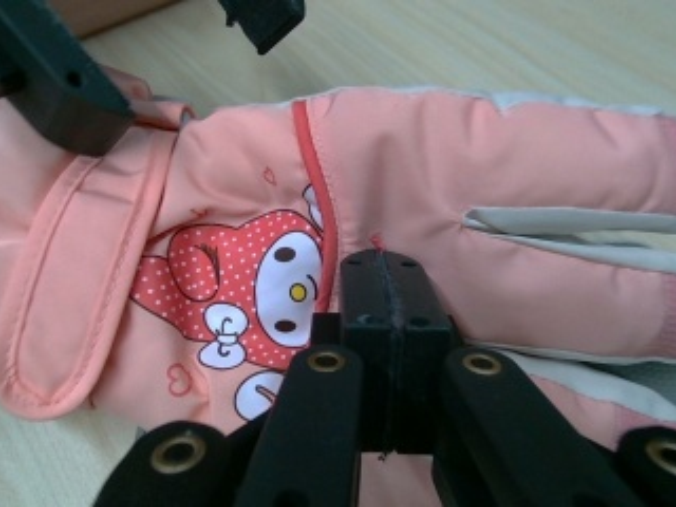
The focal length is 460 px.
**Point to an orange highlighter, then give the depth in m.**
not in the image

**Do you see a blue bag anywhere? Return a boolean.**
false

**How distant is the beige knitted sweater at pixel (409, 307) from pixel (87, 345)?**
not found

